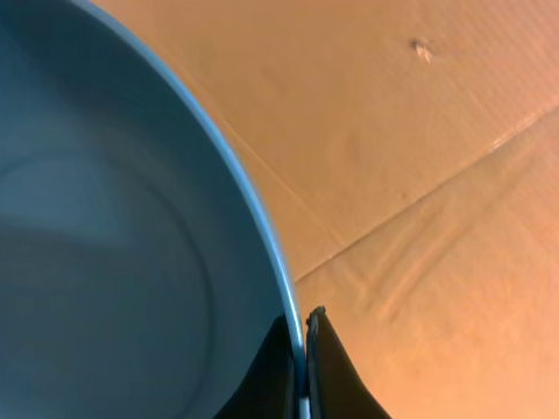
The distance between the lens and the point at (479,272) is 15.3 in.
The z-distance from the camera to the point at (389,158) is 14.7 in.
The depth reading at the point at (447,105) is 13.0 in.
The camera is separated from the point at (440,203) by 14.6 in.
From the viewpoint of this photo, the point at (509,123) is 12.5 in away.
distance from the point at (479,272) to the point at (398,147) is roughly 6.3 in
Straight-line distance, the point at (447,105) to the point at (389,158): 2.8 in.
